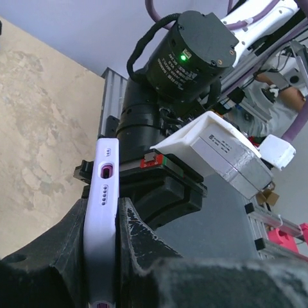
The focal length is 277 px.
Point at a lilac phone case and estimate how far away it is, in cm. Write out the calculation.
Position in the image: (102, 185)
Edge pixels: (84, 222), (115, 223)
Span in the image = sqrt((115 - 84)^2 + (223 - 222)^2) = 31 px
Actual span ≈ 1.2 cm
Distance = focal length * actual span / span in the image = 277 * 1.2 / 31 = 10.7 cm
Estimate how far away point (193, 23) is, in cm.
21.2
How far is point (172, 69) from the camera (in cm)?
21.9
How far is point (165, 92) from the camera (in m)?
0.238
